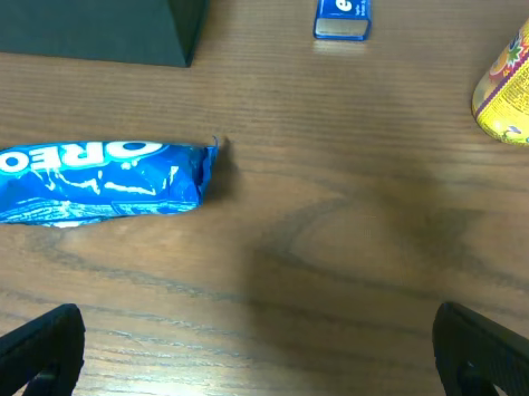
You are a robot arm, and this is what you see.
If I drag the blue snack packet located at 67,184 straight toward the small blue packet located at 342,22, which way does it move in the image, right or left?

Right.

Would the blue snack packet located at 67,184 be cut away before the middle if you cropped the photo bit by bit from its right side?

No.

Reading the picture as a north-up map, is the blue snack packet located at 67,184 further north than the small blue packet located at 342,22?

No.

